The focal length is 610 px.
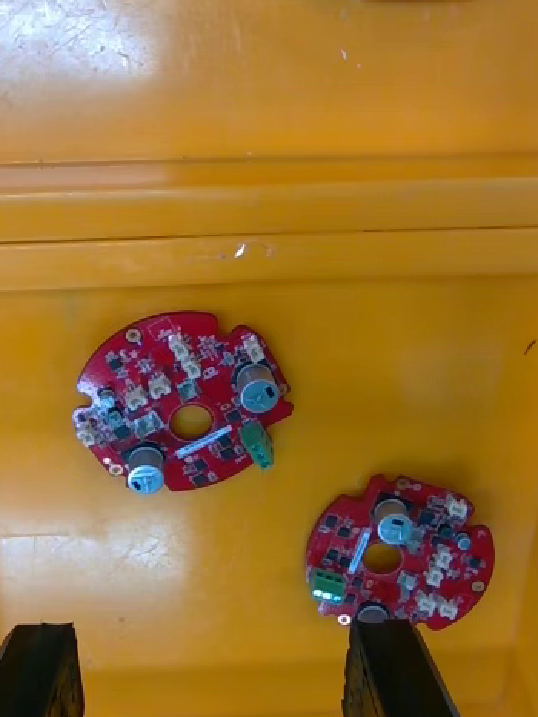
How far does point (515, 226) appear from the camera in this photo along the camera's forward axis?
0.195m

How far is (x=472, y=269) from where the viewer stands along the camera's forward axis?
0.653ft

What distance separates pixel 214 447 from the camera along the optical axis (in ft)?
0.910

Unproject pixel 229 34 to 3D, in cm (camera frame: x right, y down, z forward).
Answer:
(-1.5, -12.1, 22.4)

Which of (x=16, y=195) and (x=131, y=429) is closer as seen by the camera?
(x=16, y=195)

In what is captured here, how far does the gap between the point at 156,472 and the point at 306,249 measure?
0.125m

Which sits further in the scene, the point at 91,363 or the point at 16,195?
the point at 91,363

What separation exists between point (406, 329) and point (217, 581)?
0.159 m

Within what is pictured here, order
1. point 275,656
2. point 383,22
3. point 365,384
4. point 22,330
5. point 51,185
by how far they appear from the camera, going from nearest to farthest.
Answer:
point 51,185
point 383,22
point 22,330
point 365,384
point 275,656

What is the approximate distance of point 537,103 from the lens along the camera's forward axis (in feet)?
0.807

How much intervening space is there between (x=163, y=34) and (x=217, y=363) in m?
0.129

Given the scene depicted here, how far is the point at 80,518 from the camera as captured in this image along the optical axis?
0.289 meters

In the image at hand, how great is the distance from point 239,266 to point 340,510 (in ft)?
0.514

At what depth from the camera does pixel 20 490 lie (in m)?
0.280

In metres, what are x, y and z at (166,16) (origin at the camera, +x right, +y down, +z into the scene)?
(-0.038, -0.127, 0.219)

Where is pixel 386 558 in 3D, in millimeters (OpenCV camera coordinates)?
(58, 100, 308)

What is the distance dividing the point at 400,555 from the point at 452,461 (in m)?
0.054

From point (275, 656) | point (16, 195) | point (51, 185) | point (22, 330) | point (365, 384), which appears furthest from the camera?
point (275, 656)

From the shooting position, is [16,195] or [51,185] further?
[51,185]

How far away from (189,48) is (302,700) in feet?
1.109

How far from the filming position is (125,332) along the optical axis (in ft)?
0.823

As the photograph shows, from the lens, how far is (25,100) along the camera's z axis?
0.223 meters

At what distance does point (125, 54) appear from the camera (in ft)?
0.727
